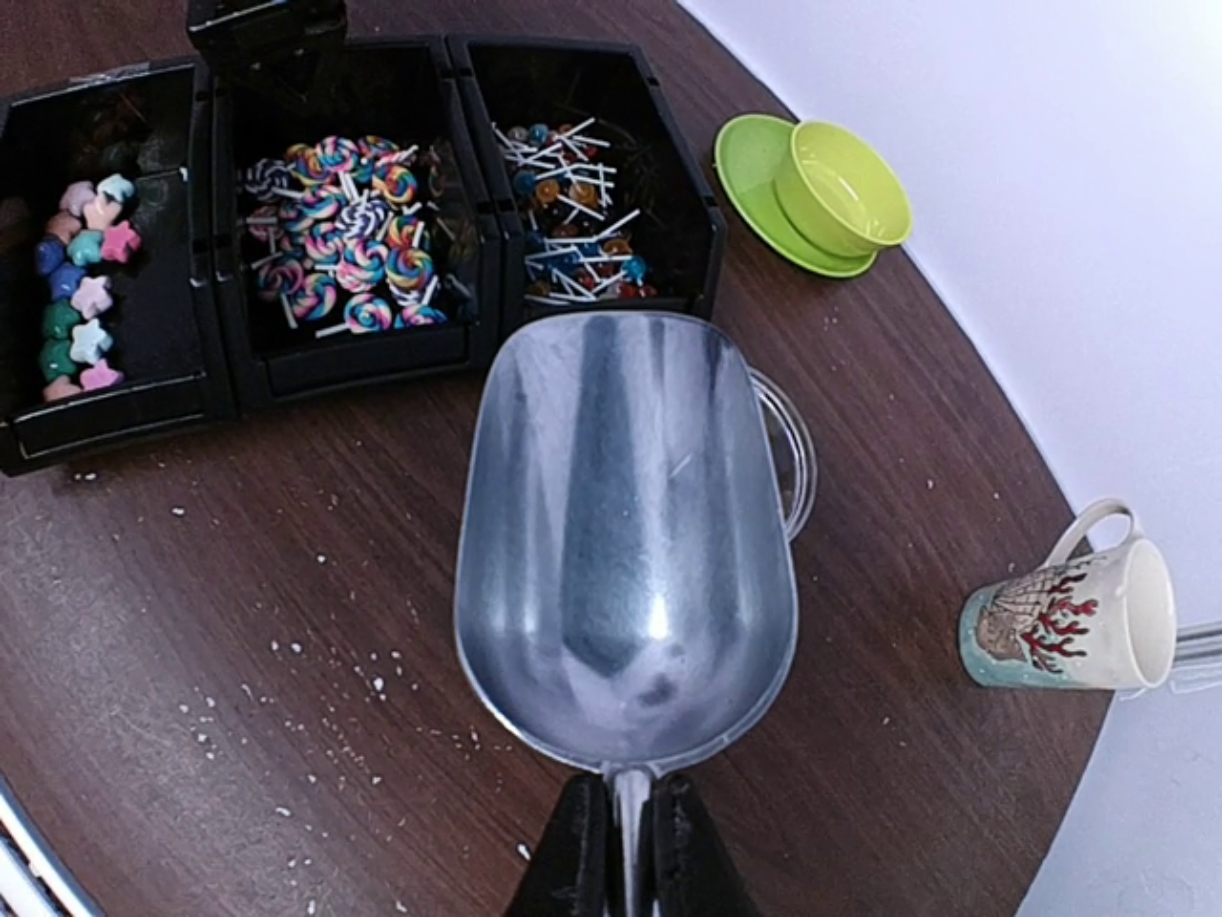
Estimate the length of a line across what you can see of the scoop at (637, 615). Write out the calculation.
Physical size ≈ 5.9 cm
Edge pixels: (455, 615), (795, 615)
Apparent size = 795 - 455 = 340 px
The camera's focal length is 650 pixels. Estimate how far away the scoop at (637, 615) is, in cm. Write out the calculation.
Distance from the camera = focal length · physical size / apparent size = 650 · 5.9 / 340 = 11.3 cm
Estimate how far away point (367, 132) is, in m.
0.320
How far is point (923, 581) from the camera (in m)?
0.404
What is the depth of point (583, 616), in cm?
11.5
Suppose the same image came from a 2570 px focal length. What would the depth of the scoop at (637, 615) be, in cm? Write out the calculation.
Distance from the camera = focal length · physical size / apparent size = 2570 · 5.9 / 340 = 44.6 cm
